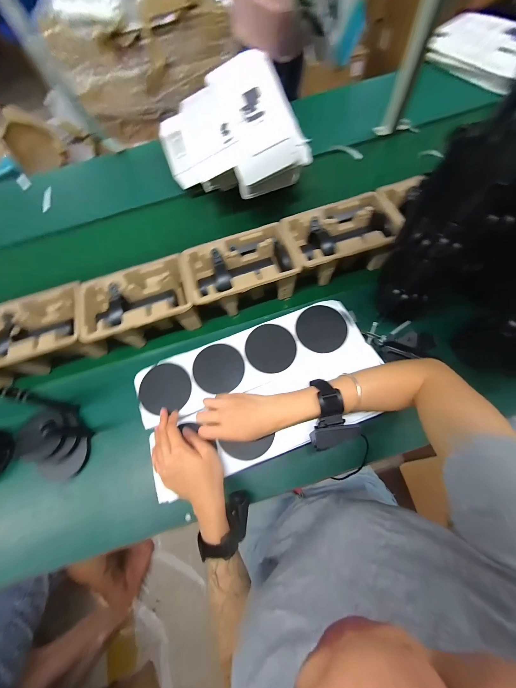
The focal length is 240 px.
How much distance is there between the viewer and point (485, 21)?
0.81 meters

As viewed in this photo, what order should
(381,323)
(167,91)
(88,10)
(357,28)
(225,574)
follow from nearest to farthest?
(225,574)
(381,323)
(357,28)
(88,10)
(167,91)

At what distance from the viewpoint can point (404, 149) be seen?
77.6cm

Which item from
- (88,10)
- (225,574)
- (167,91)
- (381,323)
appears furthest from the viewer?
(167,91)

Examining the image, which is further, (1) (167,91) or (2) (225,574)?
(1) (167,91)

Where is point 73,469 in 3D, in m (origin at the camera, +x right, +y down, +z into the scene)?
(-0.360, 0.245, 0.472)

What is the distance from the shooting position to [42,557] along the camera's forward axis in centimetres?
42.9

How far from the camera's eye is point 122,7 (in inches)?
45.28

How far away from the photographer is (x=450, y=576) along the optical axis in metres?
0.17

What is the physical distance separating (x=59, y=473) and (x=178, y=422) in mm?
284

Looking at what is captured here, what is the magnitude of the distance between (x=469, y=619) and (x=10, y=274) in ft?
5.12

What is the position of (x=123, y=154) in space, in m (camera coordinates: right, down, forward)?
(-0.506, -0.710, 0.908)

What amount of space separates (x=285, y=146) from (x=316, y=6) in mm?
560

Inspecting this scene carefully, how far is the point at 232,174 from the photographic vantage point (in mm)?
648

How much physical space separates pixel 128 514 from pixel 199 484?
328 millimetres

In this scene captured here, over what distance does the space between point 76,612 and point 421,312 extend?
159.9cm

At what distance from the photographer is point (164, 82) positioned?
145.0cm

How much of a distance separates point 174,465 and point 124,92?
2.16 metres

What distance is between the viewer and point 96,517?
0.49m

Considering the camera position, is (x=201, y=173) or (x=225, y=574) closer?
(x=225, y=574)

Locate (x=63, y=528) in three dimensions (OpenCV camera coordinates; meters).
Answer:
(-0.366, 0.347, 0.456)

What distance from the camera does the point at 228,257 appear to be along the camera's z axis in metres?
0.52

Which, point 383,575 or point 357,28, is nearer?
point 383,575
